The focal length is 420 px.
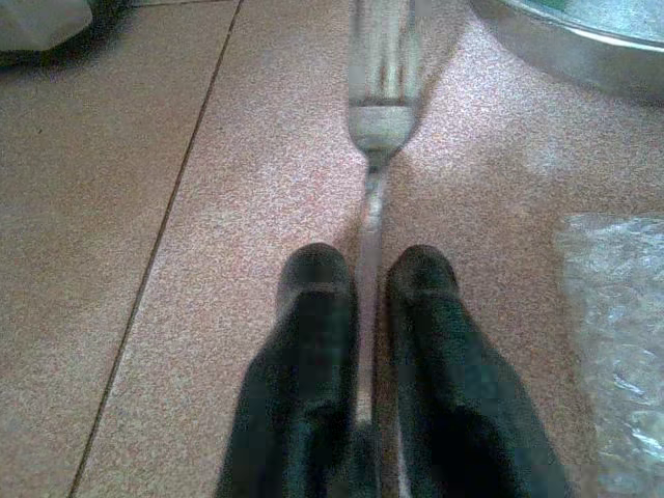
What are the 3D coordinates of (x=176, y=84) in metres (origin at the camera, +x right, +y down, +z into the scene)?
(-0.060, -0.063, 0.157)

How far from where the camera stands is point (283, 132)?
0.14m

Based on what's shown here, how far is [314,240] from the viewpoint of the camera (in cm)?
11.4

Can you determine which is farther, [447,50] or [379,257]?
[447,50]

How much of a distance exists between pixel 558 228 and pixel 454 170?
0.03 metres

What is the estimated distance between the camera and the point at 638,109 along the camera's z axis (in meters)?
0.12

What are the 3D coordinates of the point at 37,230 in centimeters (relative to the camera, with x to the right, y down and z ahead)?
(-9.3, -0.6, 12.9)

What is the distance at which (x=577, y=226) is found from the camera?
0.10 meters

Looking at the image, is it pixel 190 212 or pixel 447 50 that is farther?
pixel 447 50

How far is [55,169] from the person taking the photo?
5.61 inches

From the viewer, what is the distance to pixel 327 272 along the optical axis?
9.1 centimetres

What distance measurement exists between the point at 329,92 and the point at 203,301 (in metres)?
0.08

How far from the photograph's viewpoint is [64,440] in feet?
0.32

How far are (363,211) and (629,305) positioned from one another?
65 millimetres

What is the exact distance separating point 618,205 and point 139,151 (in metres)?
0.14

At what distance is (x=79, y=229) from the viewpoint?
0.13 metres

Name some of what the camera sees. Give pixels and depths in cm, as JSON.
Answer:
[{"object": "fork", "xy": [380, 113], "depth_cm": 13.3}]

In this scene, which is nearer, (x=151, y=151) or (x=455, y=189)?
(x=455, y=189)
